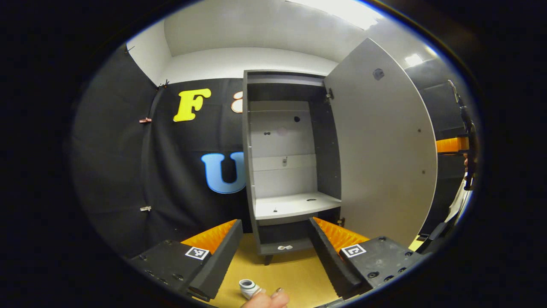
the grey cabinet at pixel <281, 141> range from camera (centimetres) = 73
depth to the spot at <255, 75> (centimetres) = 47
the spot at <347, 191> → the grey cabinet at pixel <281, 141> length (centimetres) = 44
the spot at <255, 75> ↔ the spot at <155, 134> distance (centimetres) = 87
